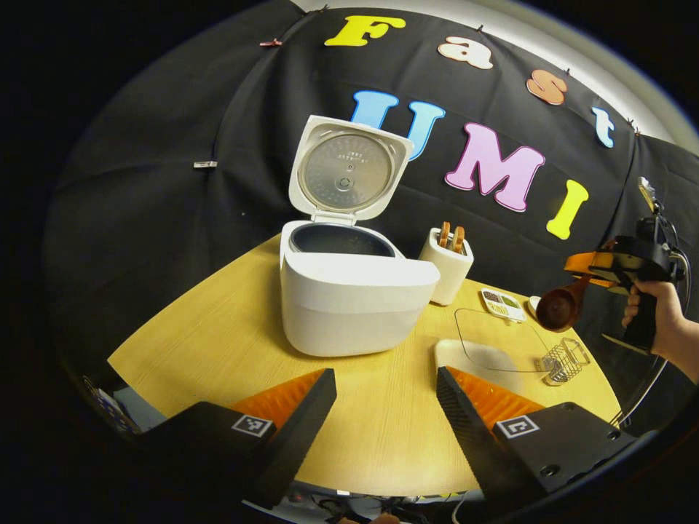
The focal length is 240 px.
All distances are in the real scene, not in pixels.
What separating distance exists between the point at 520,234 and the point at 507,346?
0.519 m

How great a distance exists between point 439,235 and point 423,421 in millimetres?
492

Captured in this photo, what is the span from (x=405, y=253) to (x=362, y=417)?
2.179ft

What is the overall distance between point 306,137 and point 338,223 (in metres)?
0.231

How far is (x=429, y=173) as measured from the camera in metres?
0.703

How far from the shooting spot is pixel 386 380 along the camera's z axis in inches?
12.83

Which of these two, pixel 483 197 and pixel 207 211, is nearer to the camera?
pixel 483 197

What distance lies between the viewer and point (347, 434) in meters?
0.226

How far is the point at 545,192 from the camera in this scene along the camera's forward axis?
23.74 inches

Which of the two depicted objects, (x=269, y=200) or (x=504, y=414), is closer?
(x=504, y=414)

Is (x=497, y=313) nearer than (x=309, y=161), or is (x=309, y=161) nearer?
(x=309, y=161)

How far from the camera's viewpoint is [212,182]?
0.741m

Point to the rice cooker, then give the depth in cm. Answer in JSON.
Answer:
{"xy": [346, 291], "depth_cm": 26.1}

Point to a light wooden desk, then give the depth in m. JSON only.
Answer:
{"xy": [221, 343], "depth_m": 0.323}

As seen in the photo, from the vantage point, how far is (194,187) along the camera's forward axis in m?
0.686

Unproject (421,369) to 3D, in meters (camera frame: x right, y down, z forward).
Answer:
(0.121, 0.216, 0.357)

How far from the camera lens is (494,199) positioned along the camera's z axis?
682mm

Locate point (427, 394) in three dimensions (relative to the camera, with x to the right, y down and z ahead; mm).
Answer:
(117, 244, 305)

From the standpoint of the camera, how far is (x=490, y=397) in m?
0.085
